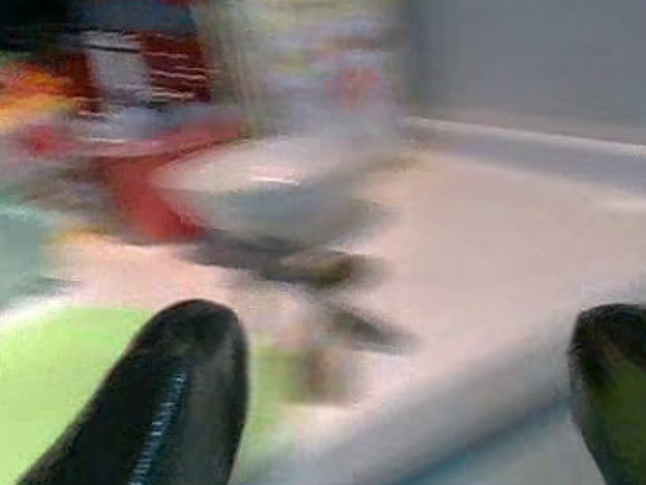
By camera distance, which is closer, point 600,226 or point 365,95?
point 600,226

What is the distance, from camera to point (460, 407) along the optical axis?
0.33 m

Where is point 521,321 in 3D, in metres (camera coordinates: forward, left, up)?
(0.353, -0.098, -0.039)

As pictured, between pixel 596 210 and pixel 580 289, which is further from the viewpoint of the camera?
pixel 596 210

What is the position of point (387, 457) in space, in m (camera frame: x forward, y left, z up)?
(0.311, -0.028, -0.094)

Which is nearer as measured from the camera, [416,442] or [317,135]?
[416,442]

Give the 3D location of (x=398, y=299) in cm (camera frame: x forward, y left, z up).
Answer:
(39.9, -4.1, -3.2)

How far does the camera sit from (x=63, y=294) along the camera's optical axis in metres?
0.50

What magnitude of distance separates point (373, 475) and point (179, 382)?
259mm

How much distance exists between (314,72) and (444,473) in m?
0.38

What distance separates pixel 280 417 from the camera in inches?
11.97

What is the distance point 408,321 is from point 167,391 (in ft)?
1.00

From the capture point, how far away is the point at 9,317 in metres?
0.48

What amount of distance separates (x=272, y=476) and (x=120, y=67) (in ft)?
1.49

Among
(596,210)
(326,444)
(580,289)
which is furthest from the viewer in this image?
(596,210)

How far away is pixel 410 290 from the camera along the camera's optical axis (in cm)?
40.7

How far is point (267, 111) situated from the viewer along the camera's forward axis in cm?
61.2

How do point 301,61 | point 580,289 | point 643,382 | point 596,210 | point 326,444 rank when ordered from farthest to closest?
point 301,61
point 596,210
point 580,289
point 326,444
point 643,382

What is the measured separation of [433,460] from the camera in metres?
0.34

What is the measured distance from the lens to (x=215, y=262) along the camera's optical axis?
1.672 ft

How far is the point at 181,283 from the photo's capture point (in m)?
0.48

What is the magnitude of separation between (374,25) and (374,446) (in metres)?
0.43

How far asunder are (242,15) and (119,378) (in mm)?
555
